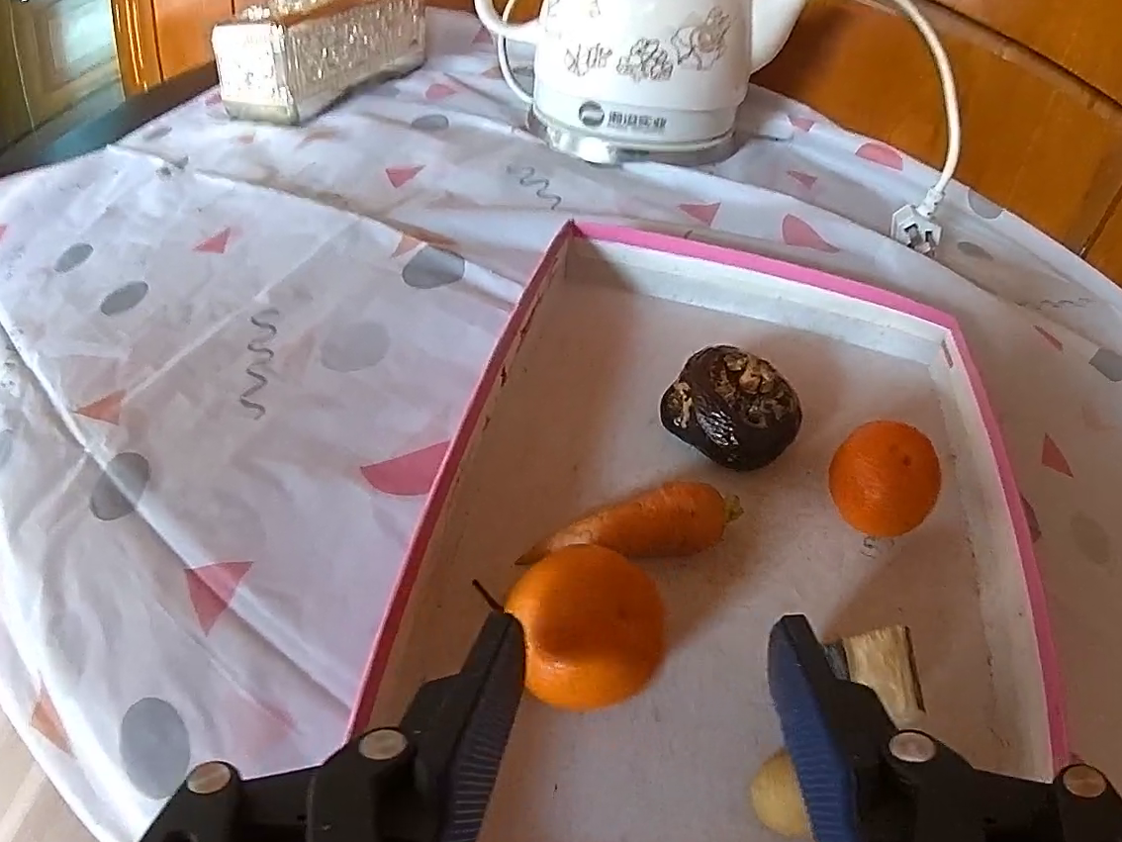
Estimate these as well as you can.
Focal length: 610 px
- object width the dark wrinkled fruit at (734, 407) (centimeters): 4.5
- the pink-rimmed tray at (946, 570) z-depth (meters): 0.201
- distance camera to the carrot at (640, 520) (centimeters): 17.4
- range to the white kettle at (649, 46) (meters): 0.299
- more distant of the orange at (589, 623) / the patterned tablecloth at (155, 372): patterned tablecloth
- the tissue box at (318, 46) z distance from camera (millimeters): 340
